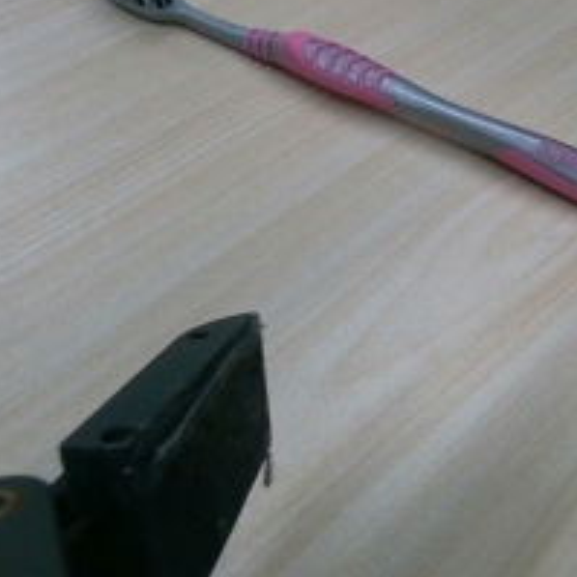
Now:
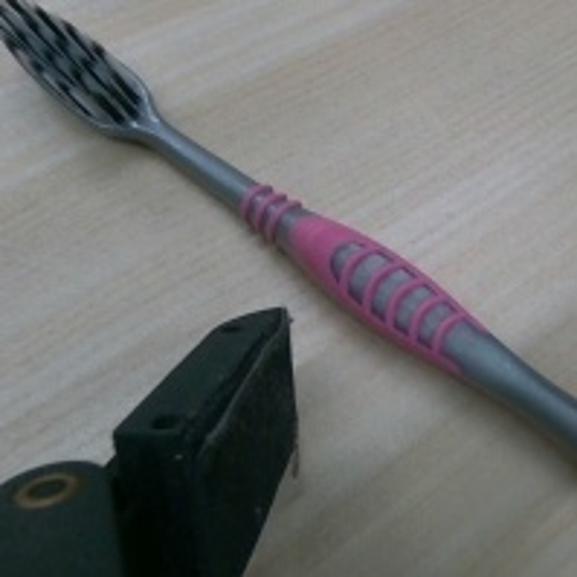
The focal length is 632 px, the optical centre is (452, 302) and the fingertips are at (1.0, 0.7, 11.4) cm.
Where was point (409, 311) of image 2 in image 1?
[356, 71]
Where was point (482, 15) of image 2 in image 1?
out of view
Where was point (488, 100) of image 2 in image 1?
out of view
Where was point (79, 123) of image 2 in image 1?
[134, 18]
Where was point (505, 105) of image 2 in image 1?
out of view
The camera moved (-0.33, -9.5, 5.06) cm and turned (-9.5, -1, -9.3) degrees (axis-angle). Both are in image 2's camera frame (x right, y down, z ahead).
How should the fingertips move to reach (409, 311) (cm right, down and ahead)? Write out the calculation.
Match in image 1: (356, 71)
Lens distortion: small
Without the rotation = (356, 71) rotated by (9.5, 1, 9.3) degrees = (410, -69)
Disparity in y = -69 - 311 = -380 px
Pixels from centre = -69 - 302 = -371 px
Depth = (focal length · move down - pixels from centre · move ahead) / disparity = (632 · (-9.5) - (-371) · 5.06) / (-380) = (-6004 - (-1877.26)) / (-380) = -4126.74 / (-380) = 10.9 cm
Right of the camera = (x - centre x) · depth / focal length = (409 - 452) · 10.9 / 632 = -0.7 cm
Down from the camera = (y - centre y) · depth / focal length = (311 - 302) · 10.9 / 632 = 0.2 cm
Offset = (right, down, depth) - fingertips = (-0.7, 0.2, 10.9) - (1.0, 0.7, 11.4) = (-1.7, -0.5, -0.5) cm
Between the fingers? yes
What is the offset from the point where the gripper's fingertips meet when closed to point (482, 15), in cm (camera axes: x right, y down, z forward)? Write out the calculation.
Match in image 1: out of view, so can't triangulate
Depth ≈ 14.9 cm
Right of the camera = (x - centre x) · depth / focal length = (482 - 452) · 14.9 / 632 = 0.7 cm
Down from the camera = (y - centre y) · depth / focal length = (15 - 302) · 14.9 / 632 = -6.8 cm
Offset = (right, down, depth) - fingertips = (0.7, -6.8, 14.9) - (1.0, 0.7, 11.4) = (-0.3, -7.5, 3.5) cm
Between the fingers? no
